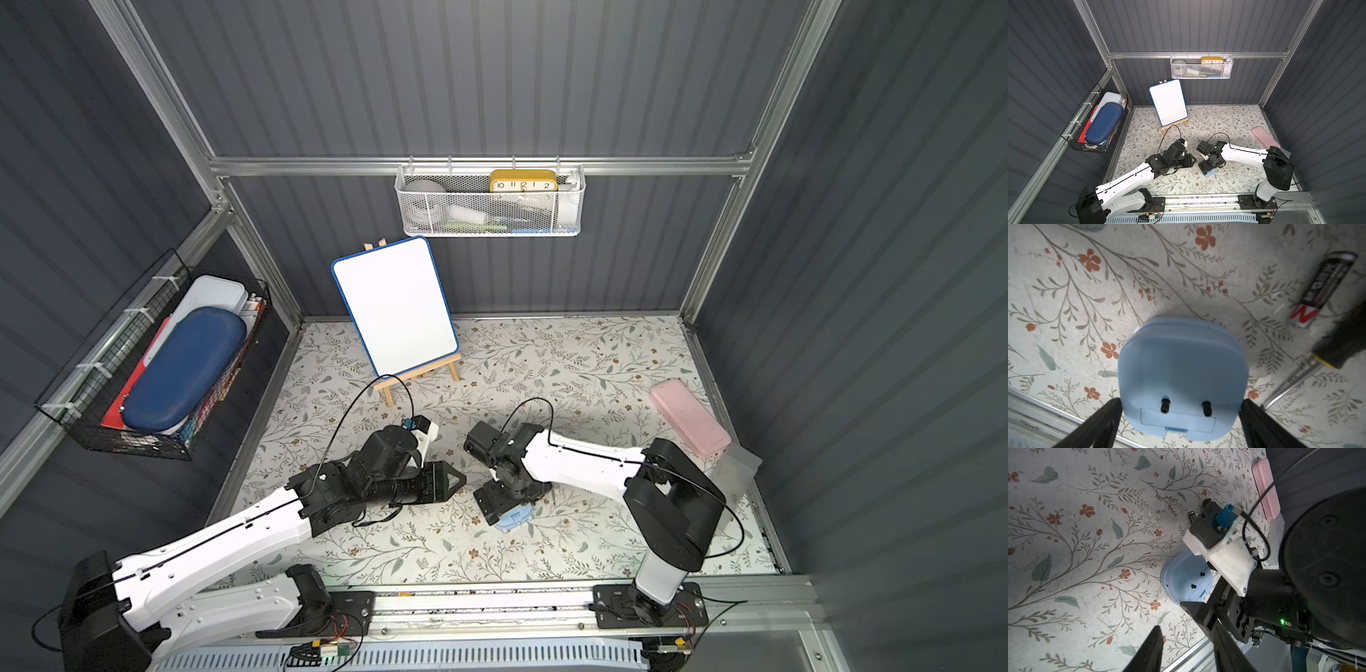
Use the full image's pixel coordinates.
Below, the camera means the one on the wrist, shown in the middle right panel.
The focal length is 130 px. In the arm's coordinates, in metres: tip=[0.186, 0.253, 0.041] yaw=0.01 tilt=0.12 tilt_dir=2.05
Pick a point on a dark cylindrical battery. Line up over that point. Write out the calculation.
Dark cylindrical battery: at (1325, 288)
Where the gripper would land: (1182, 405)
Error right in the image ≈ 0.093 m
Error up in the image ≈ 0.079 m
Image right, in the arm's axes = (cos(yaw), sin(yaw)) = (cos(0.01), sin(0.01)) = (1.000, 0.010)
Image up, in the arm's axes = (-sin(yaw), cos(yaw)) = (-0.010, 1.000)
Move = error right × image right + error up × image up = 0.093 × (1.000, 0.010) + 0.079 × (-0.010, 1.000) = (0.092, 0.080) m
Goal = tip + move = (0.186, 0.253) + (0.092, 0.080) = (0.278, 0.333) m
Length of the move = √(0.092² + 0.080²) = 0.122 m
Lined up before moving (within 0.02 m)? 0.122 ≥ 0.02, so no
